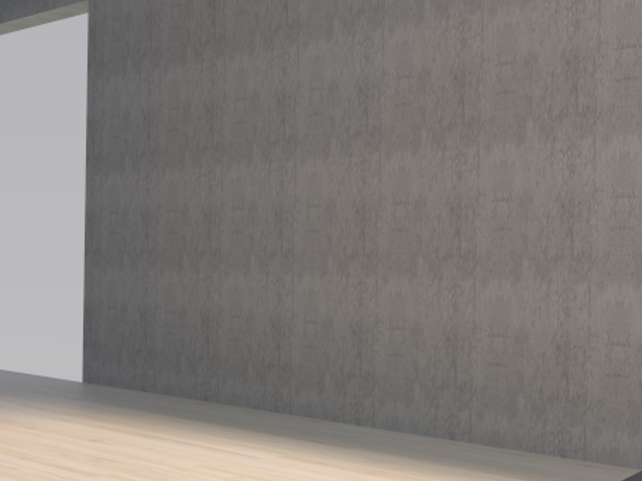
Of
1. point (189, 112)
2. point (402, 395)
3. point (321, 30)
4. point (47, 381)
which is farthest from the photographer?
point (47, 381)

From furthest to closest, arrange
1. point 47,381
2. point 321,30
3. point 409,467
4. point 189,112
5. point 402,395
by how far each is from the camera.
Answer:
1. point 47,381
2. point 189,112
3. point 321,30
4. point 402,395
5. point 409,467

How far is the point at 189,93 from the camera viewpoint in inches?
238

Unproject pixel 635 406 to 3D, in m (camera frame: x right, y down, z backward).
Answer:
(1.05, 0.56, -4.27)

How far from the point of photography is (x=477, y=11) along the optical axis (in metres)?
4.81

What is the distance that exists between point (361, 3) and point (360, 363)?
4.85ft

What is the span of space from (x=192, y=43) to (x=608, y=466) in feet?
9.56

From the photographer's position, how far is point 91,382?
660 cm

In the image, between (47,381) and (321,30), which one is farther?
(47,381)

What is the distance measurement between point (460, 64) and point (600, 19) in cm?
61

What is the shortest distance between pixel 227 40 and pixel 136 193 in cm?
99

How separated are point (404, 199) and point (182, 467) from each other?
5.22 ft

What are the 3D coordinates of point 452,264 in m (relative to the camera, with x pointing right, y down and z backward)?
(0.50, 0.09, -4.86)

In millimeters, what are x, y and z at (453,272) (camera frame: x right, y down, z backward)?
(503, 127, -4851)

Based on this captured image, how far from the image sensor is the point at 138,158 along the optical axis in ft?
20.8

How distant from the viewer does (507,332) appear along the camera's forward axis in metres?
4.66

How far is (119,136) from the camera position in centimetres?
647

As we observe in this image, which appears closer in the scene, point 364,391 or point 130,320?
point 364,391

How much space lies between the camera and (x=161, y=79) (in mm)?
6219

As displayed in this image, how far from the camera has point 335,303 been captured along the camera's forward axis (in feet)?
17.4

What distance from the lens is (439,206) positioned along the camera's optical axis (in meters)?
4.91

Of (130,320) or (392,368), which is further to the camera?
(130,320)

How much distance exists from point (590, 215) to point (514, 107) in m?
0.52
